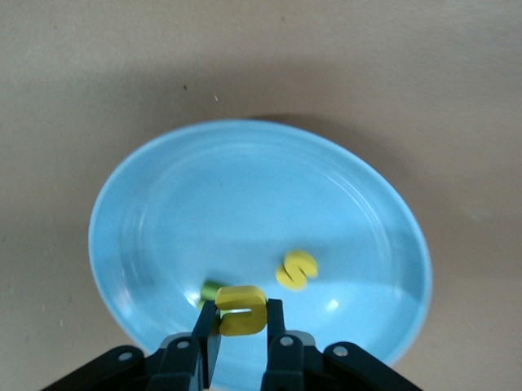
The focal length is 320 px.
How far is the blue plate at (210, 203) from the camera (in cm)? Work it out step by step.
Actual size ≈ 18.2 cm
Opposite edges: (90, 230), (425, 247)
Apparent size = √((425 - 90)² + (247 - 230)²) = 335 px
Distance = focal length · actual size / apparent size = 320 · 18.2 / 335 = 17.4 cm
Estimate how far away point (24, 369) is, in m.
0.296
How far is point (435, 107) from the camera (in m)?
0.151
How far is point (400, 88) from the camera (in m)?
0.150
